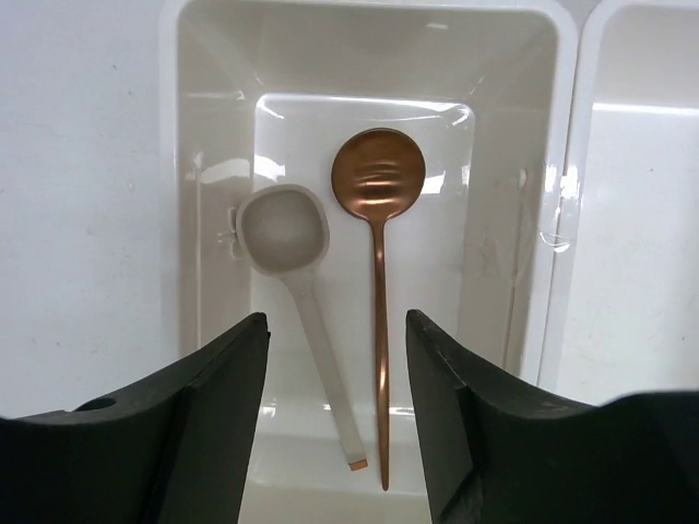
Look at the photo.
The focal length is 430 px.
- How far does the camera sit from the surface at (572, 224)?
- 15 centimeters.
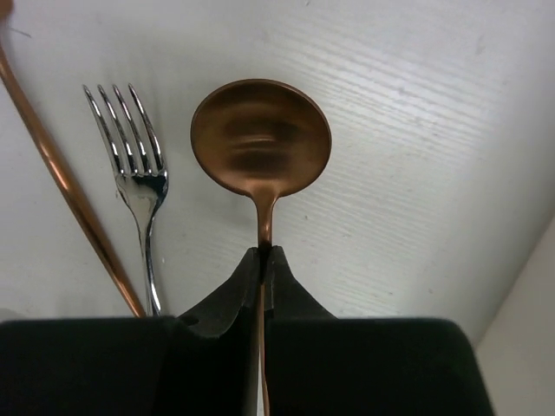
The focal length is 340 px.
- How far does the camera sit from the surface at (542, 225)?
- 17 centimeters.
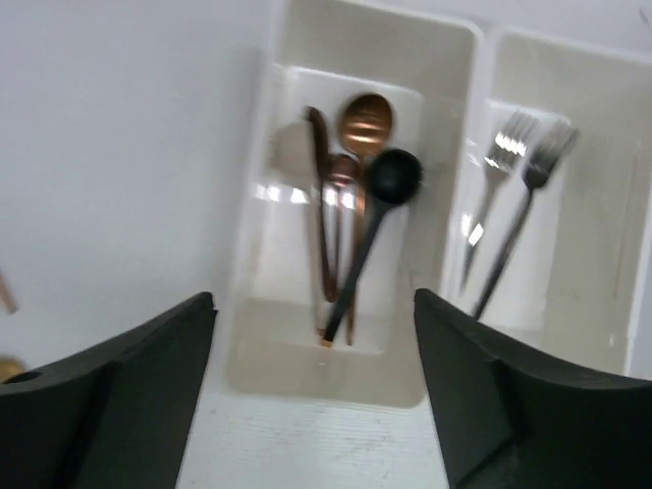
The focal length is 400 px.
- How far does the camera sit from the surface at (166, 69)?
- 34 centimeters.
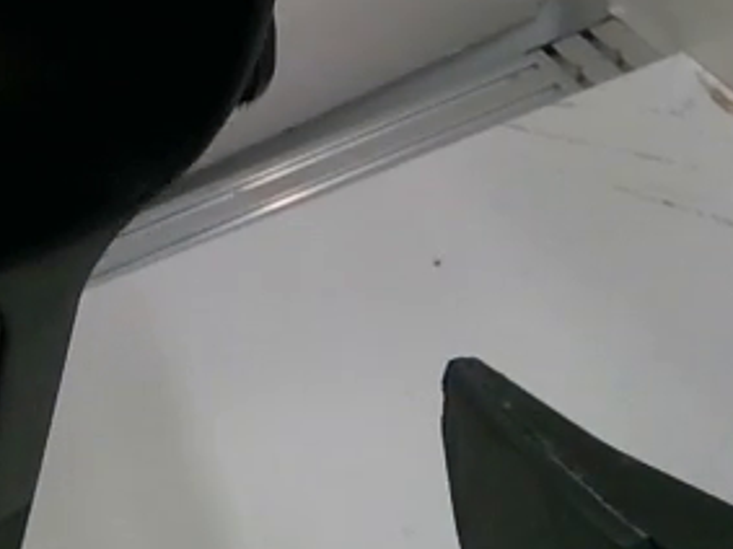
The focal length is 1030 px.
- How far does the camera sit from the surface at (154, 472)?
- 54 centimeters.
